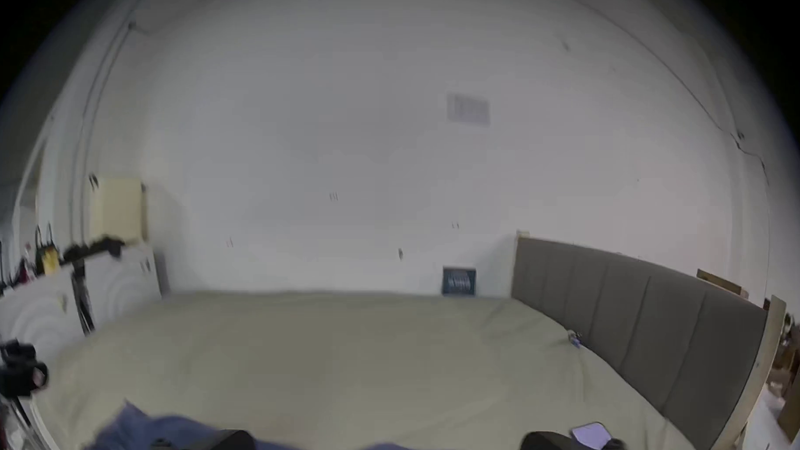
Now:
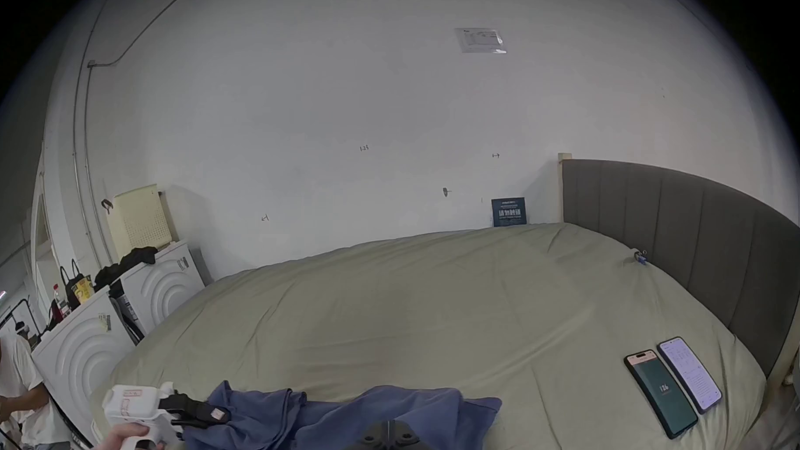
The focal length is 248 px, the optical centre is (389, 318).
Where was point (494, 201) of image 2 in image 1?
[445, 269]
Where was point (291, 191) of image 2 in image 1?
[259, 224]
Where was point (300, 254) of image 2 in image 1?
[255, 287]
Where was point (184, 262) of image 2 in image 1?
[146, 264]
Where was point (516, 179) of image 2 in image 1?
[471, 250]
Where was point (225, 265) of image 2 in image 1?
[184, 279]
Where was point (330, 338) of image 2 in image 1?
[252, 379]
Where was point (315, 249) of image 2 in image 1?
[270, 285]
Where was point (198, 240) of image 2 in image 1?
[164, 246]
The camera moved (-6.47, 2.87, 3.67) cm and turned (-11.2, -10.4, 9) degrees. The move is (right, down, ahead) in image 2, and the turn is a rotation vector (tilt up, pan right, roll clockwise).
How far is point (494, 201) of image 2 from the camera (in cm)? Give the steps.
Same point in image 1: (445, 269)
Lens distortion: too large to triangulate
Estimated depth ≈ 106.3 cm
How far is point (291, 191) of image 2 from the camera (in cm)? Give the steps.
Same point in image 1: (259, 224)
Lens distortion: too large to triangulate
Estimated depth ≈ 114.1 cm
